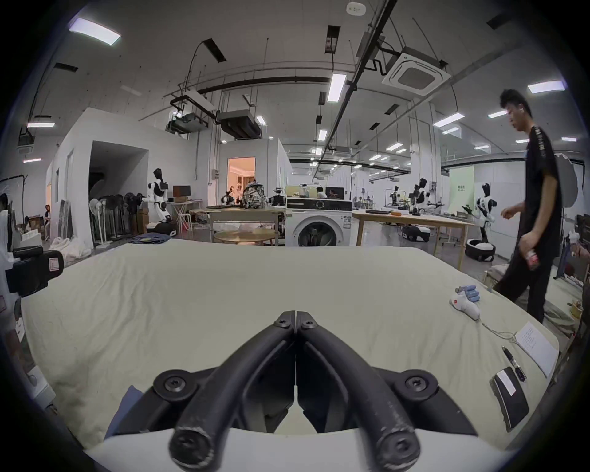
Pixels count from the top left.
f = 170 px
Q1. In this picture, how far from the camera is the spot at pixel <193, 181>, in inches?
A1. 216 inches

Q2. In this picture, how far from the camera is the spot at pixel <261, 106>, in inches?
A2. 255 inches

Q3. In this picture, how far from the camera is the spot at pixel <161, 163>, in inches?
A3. 157 inches

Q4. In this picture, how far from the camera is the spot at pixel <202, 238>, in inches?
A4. 135 inches

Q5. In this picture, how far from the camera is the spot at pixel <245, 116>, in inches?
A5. 170 inches

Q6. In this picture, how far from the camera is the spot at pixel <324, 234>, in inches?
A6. 63 inches

